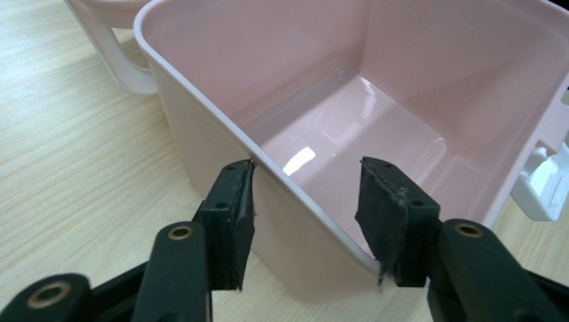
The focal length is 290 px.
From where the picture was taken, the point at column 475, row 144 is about 24.9 cm away.
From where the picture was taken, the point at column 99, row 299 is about 5.9 cm away.
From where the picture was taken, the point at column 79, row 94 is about 25.0 cm away.
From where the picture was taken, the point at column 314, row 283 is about 13.3 cm away.
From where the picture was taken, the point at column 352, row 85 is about 29.4 cm away.
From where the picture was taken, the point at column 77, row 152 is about 22.2 cm away.
